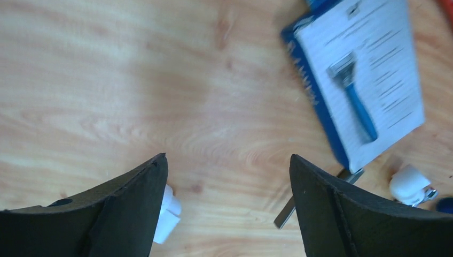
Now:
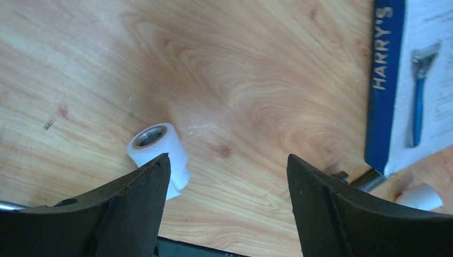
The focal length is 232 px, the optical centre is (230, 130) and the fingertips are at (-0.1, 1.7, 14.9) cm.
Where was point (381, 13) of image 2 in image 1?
[289, 46]
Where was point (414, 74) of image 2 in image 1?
[339, 85]
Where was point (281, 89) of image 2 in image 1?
[226, 129]
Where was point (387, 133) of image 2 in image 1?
[337, 139]
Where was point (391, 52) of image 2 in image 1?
[308, 75]
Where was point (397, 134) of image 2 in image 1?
[347, 136]
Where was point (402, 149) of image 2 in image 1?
[360, 146]
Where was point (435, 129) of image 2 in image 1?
[389, 120]
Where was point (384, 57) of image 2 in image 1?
[306, 77]
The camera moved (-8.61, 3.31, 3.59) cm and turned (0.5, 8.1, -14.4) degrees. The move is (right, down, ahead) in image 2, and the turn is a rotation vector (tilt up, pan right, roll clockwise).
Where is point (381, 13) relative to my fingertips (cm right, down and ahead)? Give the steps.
Match in image 1: (289, 46)
Lens distortion: small
Without the rotation = (289, 46) rotated by (-0.5, -8.1, 14.4) degrees = (273, 64)
Shift in x = 273 - 381 = -108 px
Pixels from centre = 273 - 230 = 43 px
Depth = (focal length × move right - pixels from centre × move ahead) / shift = (232 × (-8.61) - 43 × 3.59) / (-108) = (-1997.52 - 154.37) / (-108) = -2151.89 / (-108) = 19.9 cm
Right of the camera ≈ 13.2 cm
Down from the camera ≈ -10.2 cm
Offset = (right, down, depth) - fingertips = (13.2, -10.2, 19.9) - (-0.1, 1.7, 14.9) = (13.3, -11.9, 5.0) cm
If I closed now, would that point be between the fingertips? no
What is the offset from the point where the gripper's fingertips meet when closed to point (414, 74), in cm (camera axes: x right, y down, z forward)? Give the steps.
Match in image 1: (339, 85)
Lens distortion: small
Without the rotation = (339, 85) rotated by (-0.5, -8.1, 14.4) degrees = (308, 112)
Shift in x = 308 - 414 = -106 px
Pixels from centre = 308 - 230 = 78 px
Depth = (focal length × move right - pixels from centre × move ahead) / shift = (232 × (-8.61) - 78 × 3.59) / (-106) = (-1997.52 - 280.02) / (-106) = -2277.54 / (-106) = 21.5 cm
Right of the camera ≈ 17.3 cm
Down from the camera ≈ -5.3 cm
Offset = (right, down, depth) - fingertips = (17.3, -5.3, 21.5) - (-0.1, 1.7, 14.9) = (17.4, -7.0, 6.6) cm
If I closed now, would that point be between the fingertips? no
